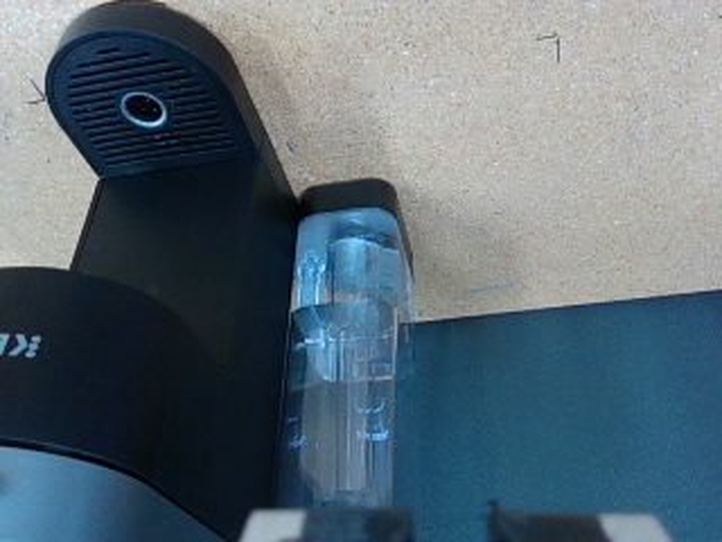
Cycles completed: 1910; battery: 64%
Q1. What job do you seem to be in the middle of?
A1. Probably working with a coffee maker.

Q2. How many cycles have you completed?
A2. 1910 cycles.

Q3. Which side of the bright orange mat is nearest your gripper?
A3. The mat is dark, not orange.

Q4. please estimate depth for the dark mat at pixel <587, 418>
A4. roughly 60.8 centimetres

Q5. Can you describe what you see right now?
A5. I see a black machine that looks like a coffee maker with a clear tank beside it, on a speckled tan surface next to a dark mat, with my gripper tips at the bottom edge.

